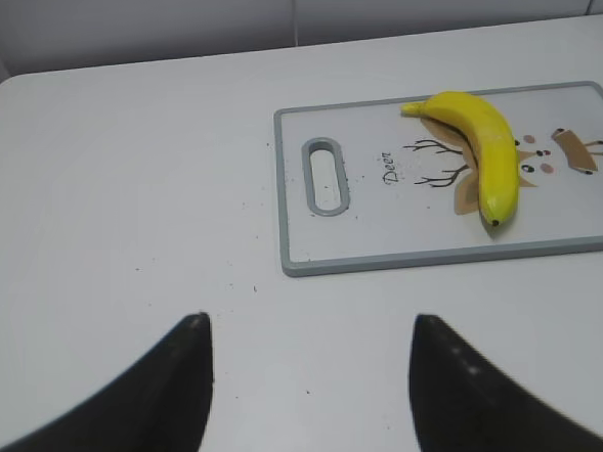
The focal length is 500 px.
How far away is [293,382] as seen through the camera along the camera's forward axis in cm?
36.2

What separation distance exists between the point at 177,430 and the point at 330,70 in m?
0.59

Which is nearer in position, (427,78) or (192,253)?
(192,253)

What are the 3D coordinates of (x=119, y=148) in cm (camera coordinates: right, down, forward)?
(-19.9, -8.4, 54.9)

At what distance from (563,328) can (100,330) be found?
35.2cm

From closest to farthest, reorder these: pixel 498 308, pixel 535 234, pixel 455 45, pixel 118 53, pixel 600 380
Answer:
pixel 600 380 < pixel 498 308 < pixel 535 234 < pixel 455 45 < pixel 118 53

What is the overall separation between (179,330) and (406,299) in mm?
317

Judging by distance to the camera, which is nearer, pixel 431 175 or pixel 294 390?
pixel 294 390

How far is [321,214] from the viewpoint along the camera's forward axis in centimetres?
45.8

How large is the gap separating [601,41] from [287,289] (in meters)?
0.53

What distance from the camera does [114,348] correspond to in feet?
1.27

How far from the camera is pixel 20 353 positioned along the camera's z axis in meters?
0.39

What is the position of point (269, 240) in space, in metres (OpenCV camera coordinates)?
(-0.028, 0.013, 0.449)

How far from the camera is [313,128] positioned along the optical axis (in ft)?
1.78

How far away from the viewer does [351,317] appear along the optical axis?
39.4cm

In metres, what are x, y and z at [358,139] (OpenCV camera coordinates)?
(0.060, -0.091, 0.526)

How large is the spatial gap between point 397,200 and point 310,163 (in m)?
0.10

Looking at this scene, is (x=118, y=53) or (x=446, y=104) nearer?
(x=446, y=104)

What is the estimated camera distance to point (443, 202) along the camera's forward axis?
0.46m

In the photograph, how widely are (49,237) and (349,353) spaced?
296 mm

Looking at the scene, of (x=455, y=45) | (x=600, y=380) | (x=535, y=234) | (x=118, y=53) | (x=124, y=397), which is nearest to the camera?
(x=124, y=397)

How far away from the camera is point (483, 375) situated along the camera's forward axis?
8.9 cm

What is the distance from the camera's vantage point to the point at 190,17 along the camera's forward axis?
2.179 feet
